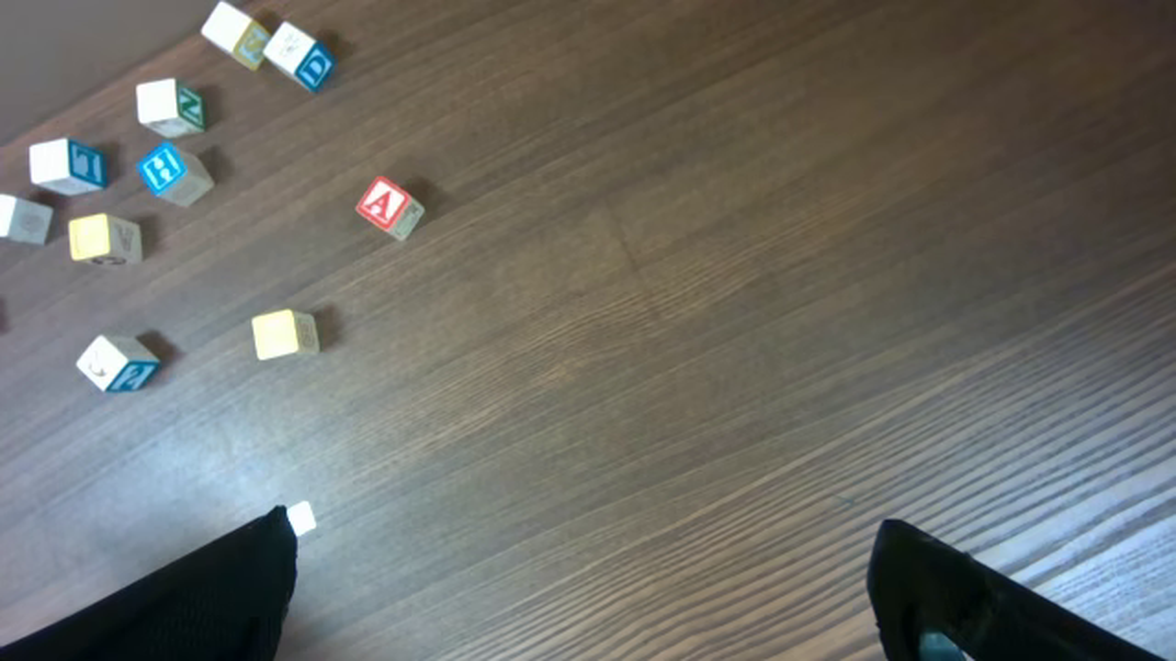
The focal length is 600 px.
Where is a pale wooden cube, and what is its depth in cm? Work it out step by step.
Position in the image: (283, 329)
Endpoints: (282, 310), (288, 354)
Size in the image = sqrt((288 - 282)^2 + (354 - 310)^2) = 44 px
Physical size: about 3.1 cm
Distance = focal length * physical size / size in the image = 600 * 3.1 / 44 = 42.3 cm
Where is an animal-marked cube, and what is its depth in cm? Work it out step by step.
Position in the image: (173, 173)
Endpoints: (152, 193), (195, 158)
Size in the image = sqrt((195 - 152)^2 + (193 - 158)^2) = 55 px
Physical size: about 3.9 cm
Distance = focal length * physical size / size in the image = 600 * 3.9 / 55 = 42.5 cm
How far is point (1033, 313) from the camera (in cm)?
40.0
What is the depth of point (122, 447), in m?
0.444
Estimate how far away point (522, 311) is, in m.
0.430
